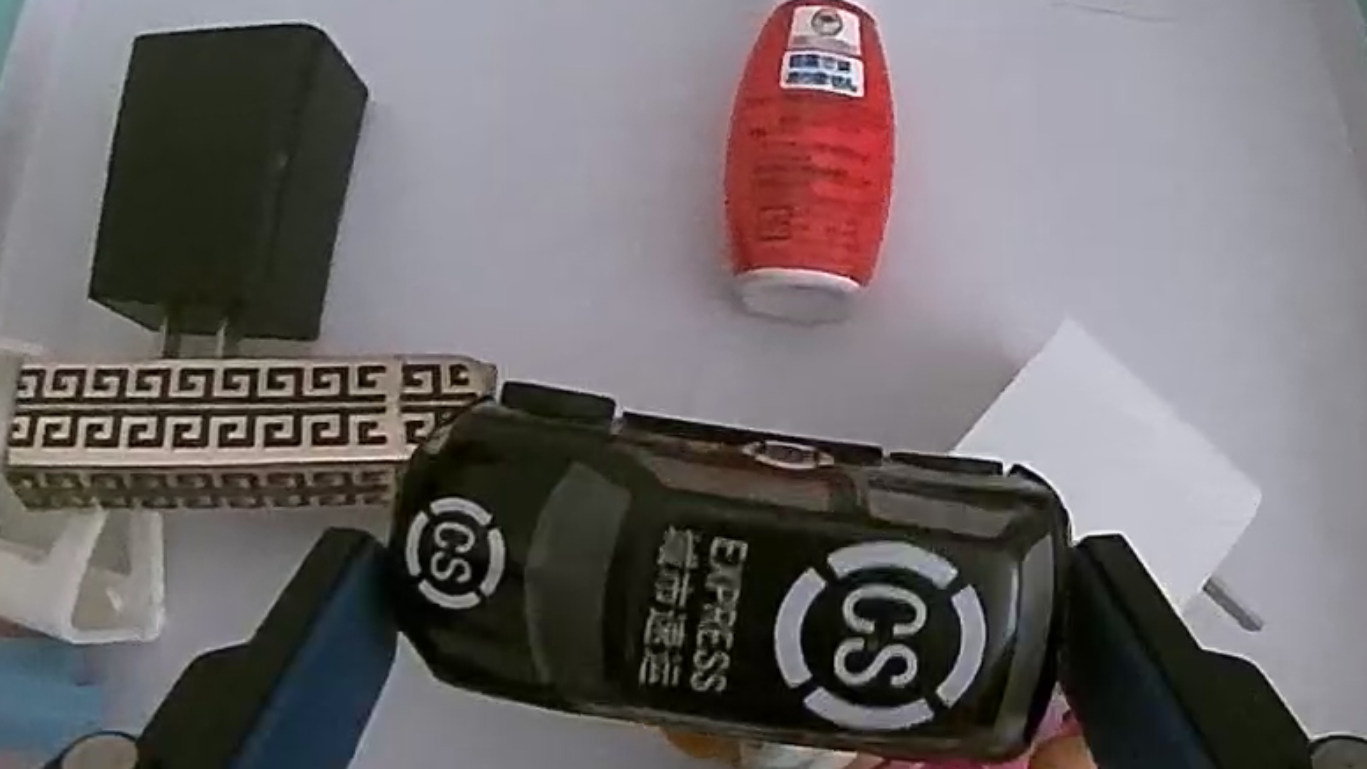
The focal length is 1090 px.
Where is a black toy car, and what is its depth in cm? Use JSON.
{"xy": [731, 606], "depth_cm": 9.4}
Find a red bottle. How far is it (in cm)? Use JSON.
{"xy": [806, 139], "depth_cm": 17.3}
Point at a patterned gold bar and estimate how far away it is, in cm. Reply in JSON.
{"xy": [245, 430], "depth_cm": 15.0}
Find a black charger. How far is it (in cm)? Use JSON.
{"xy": [226, 182], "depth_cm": 16.8}
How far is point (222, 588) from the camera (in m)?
0.170
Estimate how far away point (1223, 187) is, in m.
0.186
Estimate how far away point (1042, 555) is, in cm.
9.5
